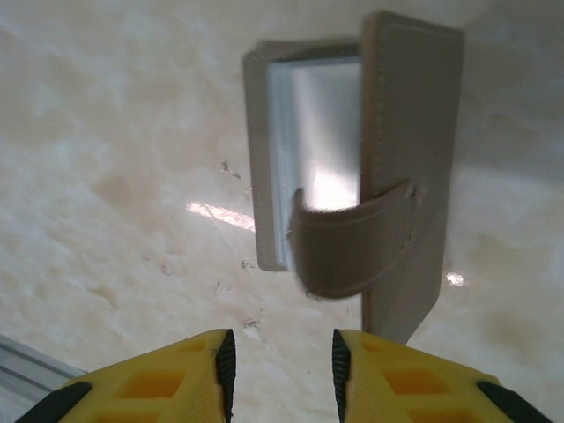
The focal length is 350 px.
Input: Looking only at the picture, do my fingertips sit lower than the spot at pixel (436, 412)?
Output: no
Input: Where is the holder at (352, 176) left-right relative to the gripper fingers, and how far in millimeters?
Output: right by 32 millimeters
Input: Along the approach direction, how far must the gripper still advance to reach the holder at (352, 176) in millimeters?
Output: 81 millimeters
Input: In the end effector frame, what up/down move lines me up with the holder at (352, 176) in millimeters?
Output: up by 20 millimeters
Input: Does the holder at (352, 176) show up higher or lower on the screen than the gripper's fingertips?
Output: higher
